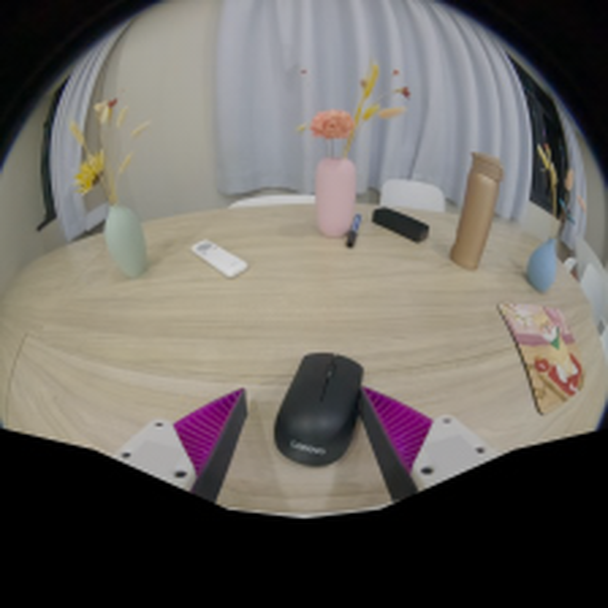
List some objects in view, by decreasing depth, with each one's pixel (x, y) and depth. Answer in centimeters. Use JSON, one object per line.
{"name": "white chair", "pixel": [403, 194], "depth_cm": 86.7}
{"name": "white remote control", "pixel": [221, 259], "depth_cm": 35.6}
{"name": "pink vase", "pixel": [335, 177], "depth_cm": 34.6}
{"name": "light green vase", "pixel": [126, 242], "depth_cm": 29.0}
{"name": "artificial flower", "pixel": [332, 123], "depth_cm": 26.4}
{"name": "brown bottle", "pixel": [484, 180], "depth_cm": 25.0}
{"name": "black computer mouse", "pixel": [316, 419], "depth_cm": 13.9}

